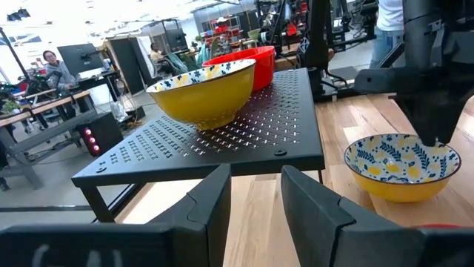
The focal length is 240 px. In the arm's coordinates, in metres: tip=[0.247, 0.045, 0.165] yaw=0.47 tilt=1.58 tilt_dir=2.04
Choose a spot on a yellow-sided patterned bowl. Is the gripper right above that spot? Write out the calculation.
Yellow-sided patterned bowl: pixel (404, 170)
Going straight down, the gripper lands at: (271, 221)
Gap right in the picture: about 0.193 m
Gap up in the picture: about 0.204 m
Picture right, in the arm's axes = (cos(yaw), sin(yaw)) = (cos(0.47), sin(0.47)) = (0.892, 0.453)
Picture up, in the arm's axes = (-sin(yaw), cos(yaw)) = (-0.453, 0.892)
Move = gap right * picture right + gap up * picture up = 0.193 * (0.892, 0.453) + 0.204 * (-0.453, 0.892) = (0.080, 0.269) m
New position = tip + move = (0.247, 0.045) + (0.080, 0.269) = (0.327, 0.314) m
Distance to move = sqrt(0.080^2 + 0.269^2) = 0.281 m
Lined up (within 0.02 m)? 0.281 >= 0.02, so no
